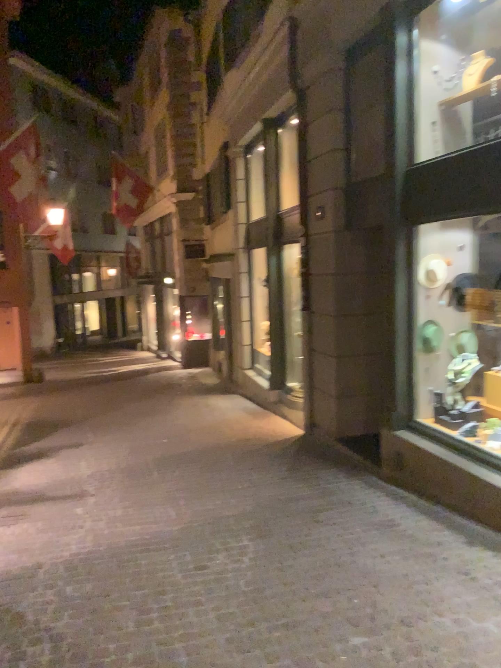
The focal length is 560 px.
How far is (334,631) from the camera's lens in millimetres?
2791

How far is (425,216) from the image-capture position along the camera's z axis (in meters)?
4.68

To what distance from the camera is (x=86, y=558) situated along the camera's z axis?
3.77 meters

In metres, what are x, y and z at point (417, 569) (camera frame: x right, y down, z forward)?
(1.01, 1.46, 3.36)

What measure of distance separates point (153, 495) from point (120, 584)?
1550 millimetres

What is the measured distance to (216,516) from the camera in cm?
441

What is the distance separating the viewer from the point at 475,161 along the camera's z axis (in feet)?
13.6

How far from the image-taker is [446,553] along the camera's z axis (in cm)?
355

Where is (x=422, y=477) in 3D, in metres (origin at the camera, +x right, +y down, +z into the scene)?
(1.46, 1.27, 4.69)

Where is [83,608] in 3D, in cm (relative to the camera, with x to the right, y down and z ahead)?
(-93, 158, 312)

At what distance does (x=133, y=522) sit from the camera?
437 centimetres

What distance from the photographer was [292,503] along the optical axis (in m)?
4.61

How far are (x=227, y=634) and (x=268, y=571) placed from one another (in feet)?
2.15

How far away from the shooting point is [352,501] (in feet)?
15.1
